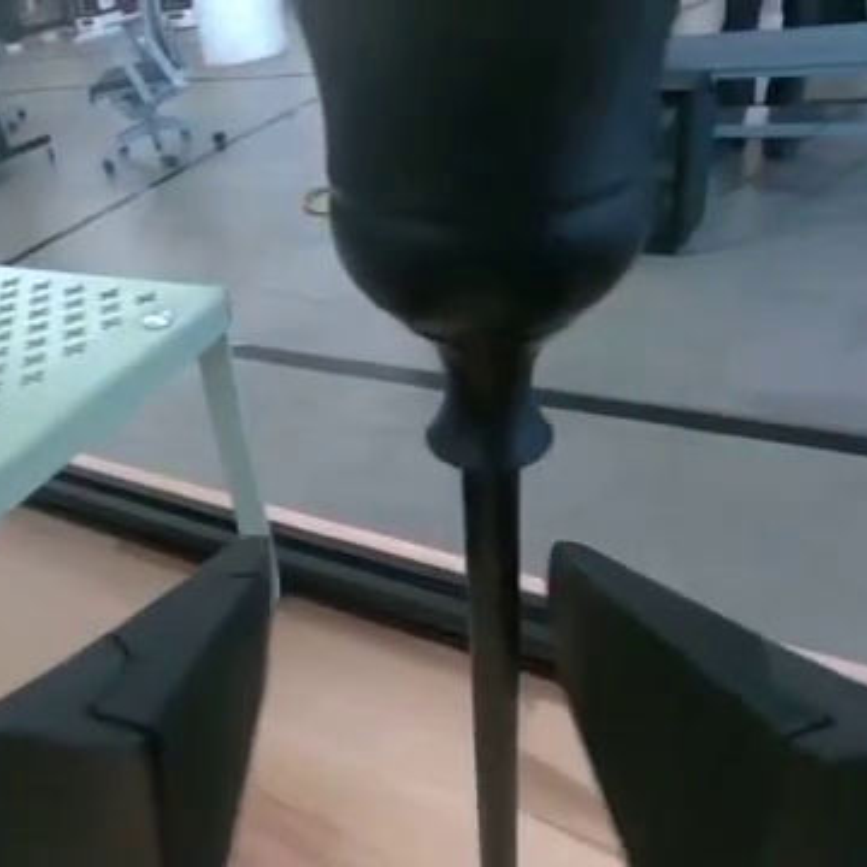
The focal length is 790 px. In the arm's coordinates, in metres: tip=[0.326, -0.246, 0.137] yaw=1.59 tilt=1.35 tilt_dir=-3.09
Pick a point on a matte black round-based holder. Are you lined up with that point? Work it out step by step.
Matte black round-based holder: at (490, 95)
Spot straight below the gripper: (413, 570)
Error right in the picture ~ 0.013 m
Error up in the picture ~ -0.007 m, after correcting for the viewing angle (in raw pixels, the point is above the landing spot)
Picture right, in the arm's axes = (cos(yaw), sin(yaw)) = (cos(1.59), sin(1.59)) = (-0.019, 1.000)
Picture up, in the arm's axes = (-sin(yaw), cos(yaw)) = (-1.000, -0.019)
Move = error right * picture right + error up * picture up = 0.013 * (-0.019, 1.000) + (-0.007) * (-1.000, -0.019) = (0.007, 0.013) m
New position = tip + move = (0.326, -0.246) + (0.007, 0.013) = (0.333, -0.233) m
Length of the move = sqrt(0.007**2 + 0.013**2) = 0.015 m
Lined up (within 0.02 m)? 0.015 < 0.02, so yes
